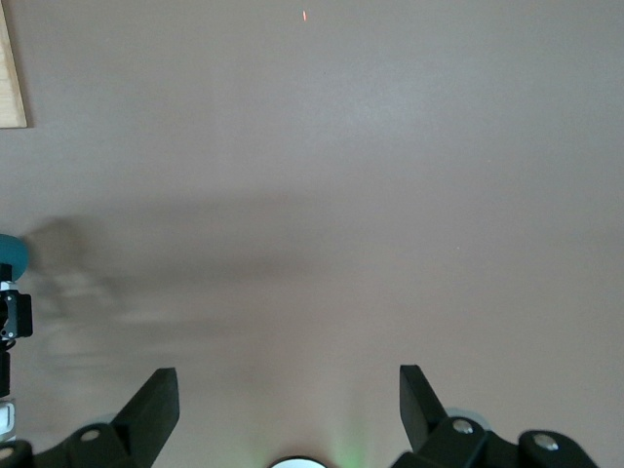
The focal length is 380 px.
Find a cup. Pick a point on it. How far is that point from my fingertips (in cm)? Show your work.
Where the fingertips would meet: pixel (289, 372), depth ≈ 16.4 cm
Cup: pixel (12, 255), depth ≈ 54.8 cm
Forward = object depth - fingertip depth = 54.8 - 16.4 = 38.4 cm
Right of the fingertips ≈ -43.2 cm
Down from the fingertips ≈ -3.0 cm
Distance = √(forward² + right² + down²) = √(38.4² + (-43.2)² + (-3.0)²) = 57.9 cm
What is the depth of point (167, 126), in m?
0.553
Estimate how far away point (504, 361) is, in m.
0.647
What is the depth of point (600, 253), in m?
0.602
